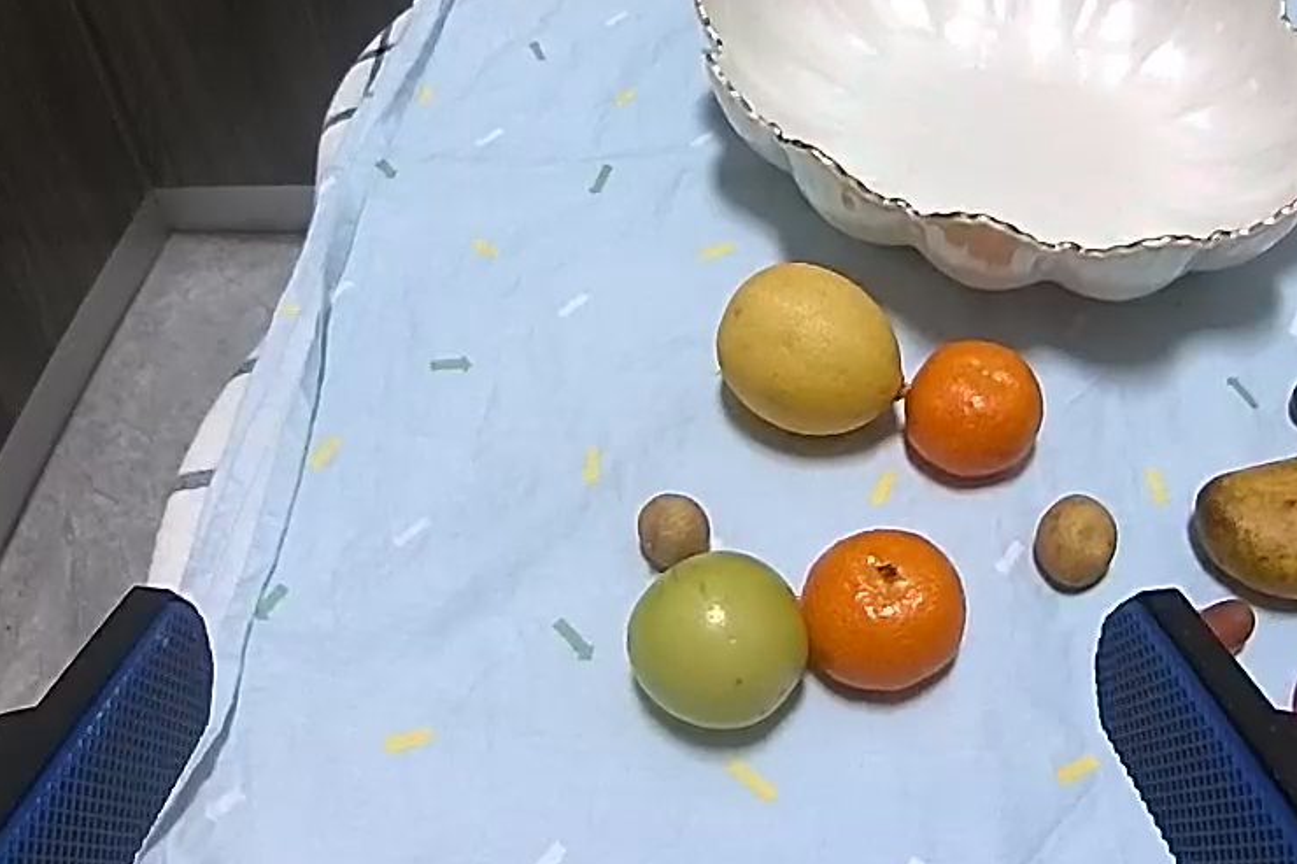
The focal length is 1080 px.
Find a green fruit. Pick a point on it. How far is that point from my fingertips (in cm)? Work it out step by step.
Where the fingertips would meet: pixel (652, 574), depth ≈ 13.1 cm
Green fruit: pixel (717, 644), depth ≈ 26.6 cm
Ahead = object depth − fingertip depth = 26.6 − 13.1 = 13.5 cm
Right of the fingertips ≈ 1.7 cm
Down from the fingertips ≈ 5.5 cm
Straight-line distance = √(ahead² + right² + down²) = √(13.5² + 1.7² + 5.5²) = 14.7 cm
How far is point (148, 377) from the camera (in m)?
1.046
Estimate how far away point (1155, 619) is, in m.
0.095
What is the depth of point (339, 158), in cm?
47.5
